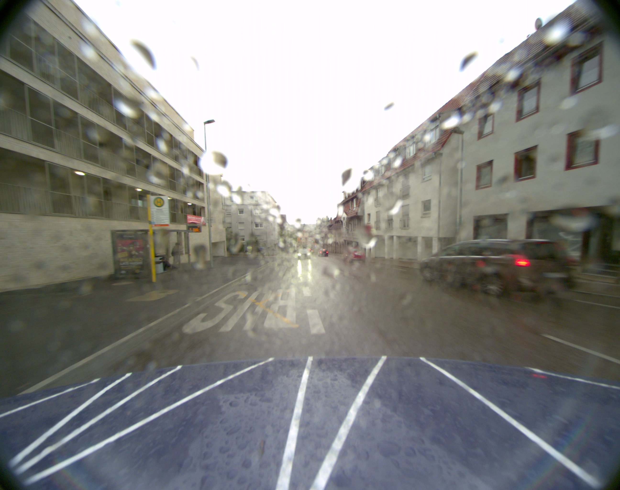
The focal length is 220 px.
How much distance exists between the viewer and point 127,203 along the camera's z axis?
46.3ft

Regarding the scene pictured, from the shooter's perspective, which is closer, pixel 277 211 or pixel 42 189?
pixel 42 189

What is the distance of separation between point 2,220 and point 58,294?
3402 mm

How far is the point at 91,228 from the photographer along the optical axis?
11.4m

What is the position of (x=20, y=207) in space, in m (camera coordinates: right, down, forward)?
(-13.11, -1.79, 9.83)

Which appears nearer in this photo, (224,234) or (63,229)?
(63,229)

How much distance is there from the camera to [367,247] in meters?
30.2

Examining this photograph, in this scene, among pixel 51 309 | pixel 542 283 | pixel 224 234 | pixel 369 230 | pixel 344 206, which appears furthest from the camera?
pixel 344 206

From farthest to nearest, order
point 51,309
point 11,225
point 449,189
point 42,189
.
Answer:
point 449,189 → point 42,189 → point 11,225 → point 51,309

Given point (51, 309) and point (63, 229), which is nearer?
point (51, 309)

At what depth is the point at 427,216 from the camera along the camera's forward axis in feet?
55.2

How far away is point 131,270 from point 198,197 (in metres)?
16.5

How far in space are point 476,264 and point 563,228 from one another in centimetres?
578

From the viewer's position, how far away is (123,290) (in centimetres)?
812

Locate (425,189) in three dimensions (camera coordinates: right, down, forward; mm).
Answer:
(8840, -4480, 16854)

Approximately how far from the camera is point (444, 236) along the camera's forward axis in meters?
15.2

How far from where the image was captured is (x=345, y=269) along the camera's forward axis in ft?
49.3

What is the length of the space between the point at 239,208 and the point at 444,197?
38.1 metres

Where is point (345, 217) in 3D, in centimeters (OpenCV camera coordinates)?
(617, -543, 3969)

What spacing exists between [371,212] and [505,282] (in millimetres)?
23674

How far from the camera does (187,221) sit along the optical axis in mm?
22204

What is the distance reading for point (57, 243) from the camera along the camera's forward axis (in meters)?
9.75

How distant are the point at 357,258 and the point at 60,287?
1820 cm
